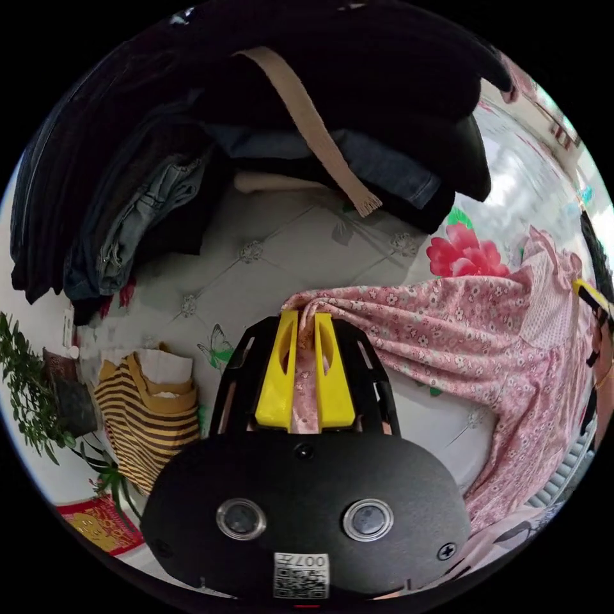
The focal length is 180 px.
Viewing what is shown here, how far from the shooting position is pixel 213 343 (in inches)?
7.80

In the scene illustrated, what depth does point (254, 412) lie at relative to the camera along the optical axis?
61mm

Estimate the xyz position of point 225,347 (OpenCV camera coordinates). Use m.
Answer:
(-0.098, 0.042, 0.195)

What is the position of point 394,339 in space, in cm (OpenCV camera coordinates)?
(8.4, 2.7, 16.4)

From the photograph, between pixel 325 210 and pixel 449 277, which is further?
pixel 325 210

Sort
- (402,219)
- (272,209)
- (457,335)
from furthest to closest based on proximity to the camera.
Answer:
1. (272,209)
2. (402,219)
3. (457,335)

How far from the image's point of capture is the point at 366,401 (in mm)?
66

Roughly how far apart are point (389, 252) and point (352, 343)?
0.134 m

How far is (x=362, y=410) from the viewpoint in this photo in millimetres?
63

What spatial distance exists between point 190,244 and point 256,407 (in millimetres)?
192

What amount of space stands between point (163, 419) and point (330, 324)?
0.215 m

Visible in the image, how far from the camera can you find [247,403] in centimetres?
6.4

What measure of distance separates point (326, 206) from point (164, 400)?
0.301 meters

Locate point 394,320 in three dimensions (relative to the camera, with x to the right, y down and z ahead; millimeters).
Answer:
(81, 8, 159)

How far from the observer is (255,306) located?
0.195m

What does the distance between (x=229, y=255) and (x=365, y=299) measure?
17.3 cm

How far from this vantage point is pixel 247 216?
0.707 feet

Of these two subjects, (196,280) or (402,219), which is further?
(196,280)

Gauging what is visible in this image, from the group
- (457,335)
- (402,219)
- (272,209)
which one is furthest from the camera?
(272,209)

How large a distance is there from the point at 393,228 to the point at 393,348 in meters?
0.134

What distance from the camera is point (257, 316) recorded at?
0.634 feet

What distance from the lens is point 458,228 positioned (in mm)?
166
